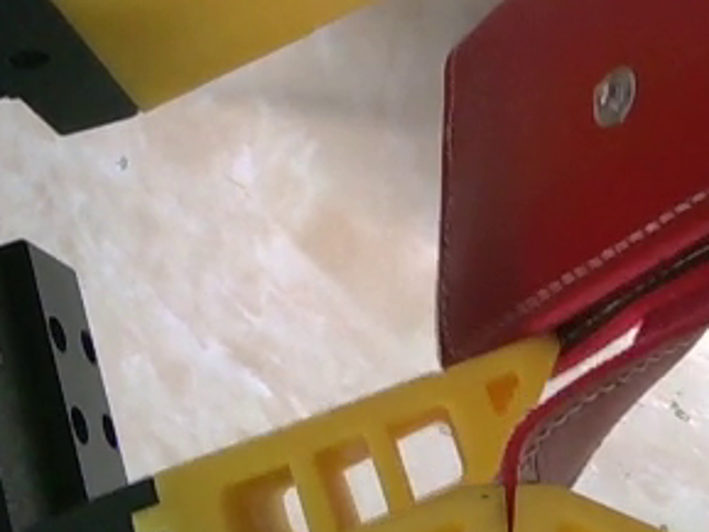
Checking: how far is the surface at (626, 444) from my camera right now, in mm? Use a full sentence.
The estimated depth of the surface at (626, 444) from the camera is 205 mm.

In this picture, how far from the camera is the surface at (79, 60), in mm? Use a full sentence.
The surface at (79, 60) is at a depth of 172 mm.

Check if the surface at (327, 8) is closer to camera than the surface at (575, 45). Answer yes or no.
no

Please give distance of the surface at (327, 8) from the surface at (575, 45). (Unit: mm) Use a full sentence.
Going straight from the surface at (327, 8) to the surface at (575, 45) covers 49 mm.

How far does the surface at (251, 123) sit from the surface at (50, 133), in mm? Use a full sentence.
The Euclidean distance from the surface at (50, 133) to the surface at (251, 123) measures 129 mm.

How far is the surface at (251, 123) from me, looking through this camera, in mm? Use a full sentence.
In this image, the depth of the surface at (251, 123) is roughly 275 mm.

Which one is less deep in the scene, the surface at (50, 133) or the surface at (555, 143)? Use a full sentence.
Of the surface at (50, 133) and the surface at (555, 143), the shallower in depth is the surface at (555, 143).

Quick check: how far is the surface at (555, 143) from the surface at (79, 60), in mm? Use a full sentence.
The Euclidean distance from the surface at (555, 143) to the surface at (79, 60) measures 83 mm.

